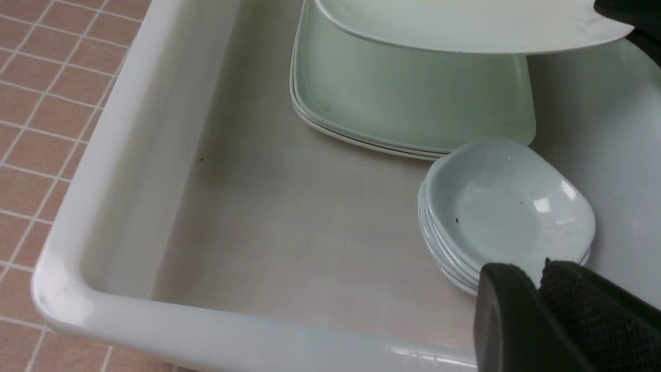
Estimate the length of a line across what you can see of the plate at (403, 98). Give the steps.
Actual size ≈ 24.0 cm
Opposite edges: (292, 55), (534, 126)
Size in pixels = √((534 - 292)² + (126 - 55)²) = 252 px
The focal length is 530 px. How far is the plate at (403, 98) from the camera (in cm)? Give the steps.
Distance from the camera = focal length × actual size / size in pixels = 530 × 24.0 / 252 = 50.5 cm
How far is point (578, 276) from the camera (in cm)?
10.7
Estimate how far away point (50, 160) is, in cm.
45.7
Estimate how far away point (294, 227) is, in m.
0.457
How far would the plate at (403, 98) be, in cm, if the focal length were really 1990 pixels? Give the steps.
Distance from the camera = focal length × actual size / size in pixels = 1990 × 24.0 / 252 = 189.5 cm
